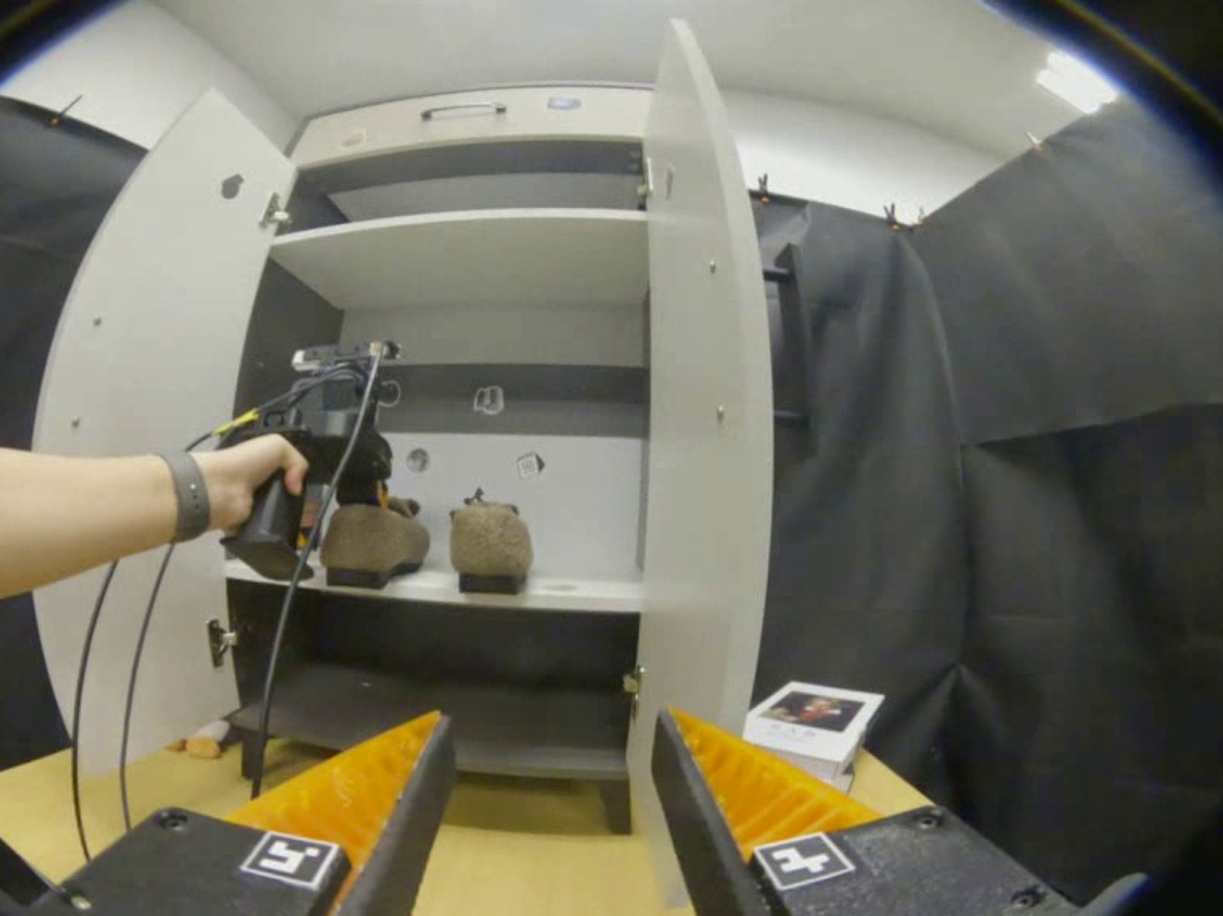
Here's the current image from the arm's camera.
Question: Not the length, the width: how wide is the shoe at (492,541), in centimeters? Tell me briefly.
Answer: The real width of the shoe at (492,541) is roughly 6.8 centimeters.

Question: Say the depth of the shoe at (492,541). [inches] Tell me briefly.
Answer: Looking through the camera, the shoe at (492,541) is about 17.1 inches away.

